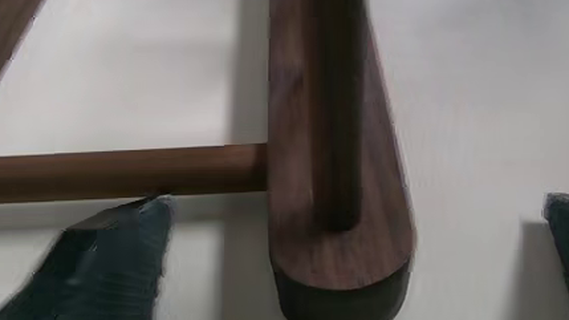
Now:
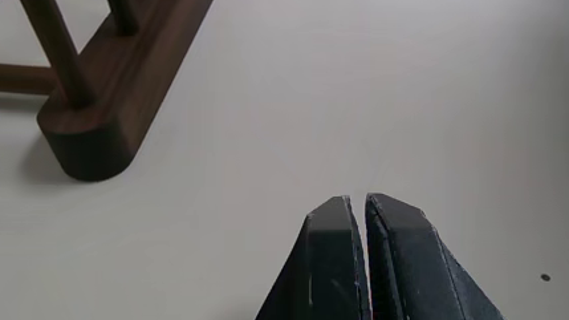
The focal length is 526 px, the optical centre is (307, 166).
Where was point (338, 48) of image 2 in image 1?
hidden
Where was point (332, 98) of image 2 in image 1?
hidden
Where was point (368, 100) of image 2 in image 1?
hidden
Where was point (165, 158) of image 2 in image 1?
hidden
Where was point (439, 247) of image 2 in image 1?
on the gripper
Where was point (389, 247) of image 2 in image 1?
on the gripper
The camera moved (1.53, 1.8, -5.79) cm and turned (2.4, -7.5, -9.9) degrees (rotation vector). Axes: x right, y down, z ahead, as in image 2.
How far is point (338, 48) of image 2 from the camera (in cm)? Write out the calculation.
Match in image 1: hidden, so can't triangulate
Estimated depth: about 20.7 cm
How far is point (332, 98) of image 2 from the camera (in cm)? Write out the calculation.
Match in image 1: hidden, so can't triangulate
Estimated depth: about 18.7 cm
